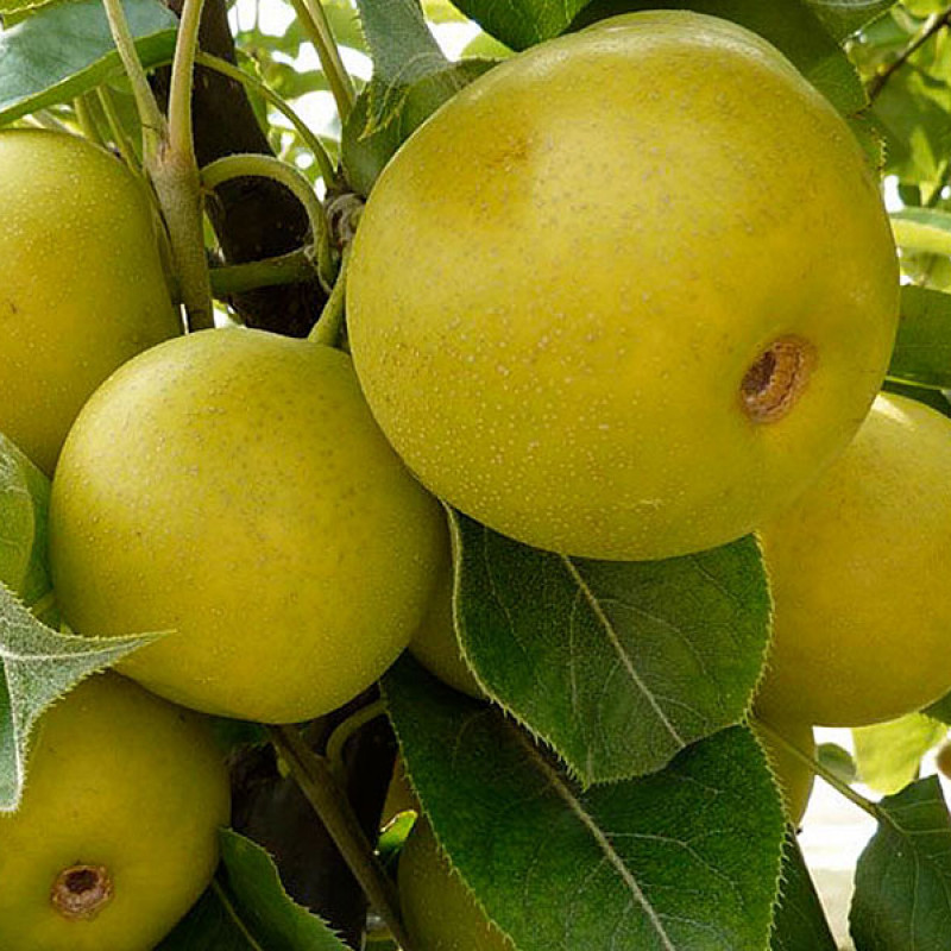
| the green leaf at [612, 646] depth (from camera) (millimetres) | 447 |
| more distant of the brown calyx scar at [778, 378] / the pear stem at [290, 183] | pear stem |
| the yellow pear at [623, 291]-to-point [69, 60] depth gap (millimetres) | 125 |
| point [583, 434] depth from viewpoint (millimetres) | 375 |
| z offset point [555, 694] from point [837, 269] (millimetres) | 62 |
